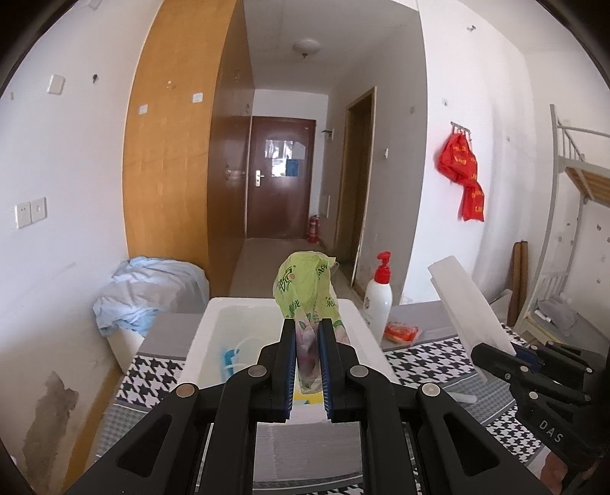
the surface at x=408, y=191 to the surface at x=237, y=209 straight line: 198 cm.
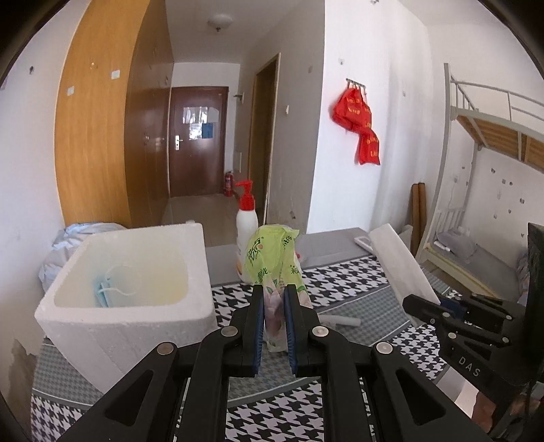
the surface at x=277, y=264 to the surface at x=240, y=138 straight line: 340 cm.
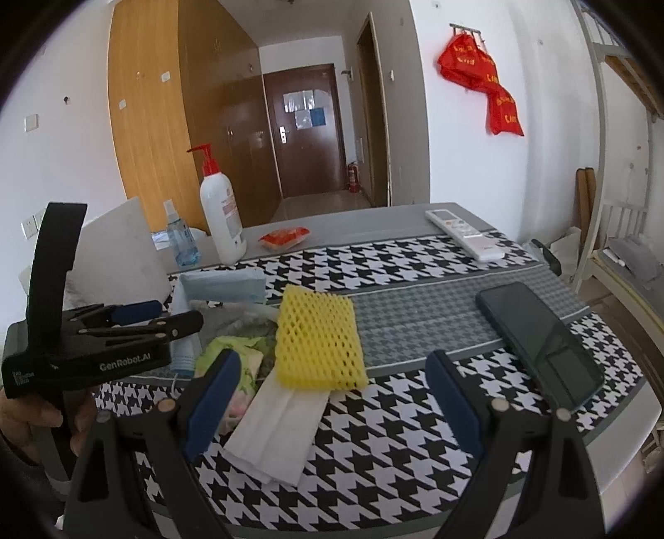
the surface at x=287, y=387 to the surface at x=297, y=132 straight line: 382 cm.
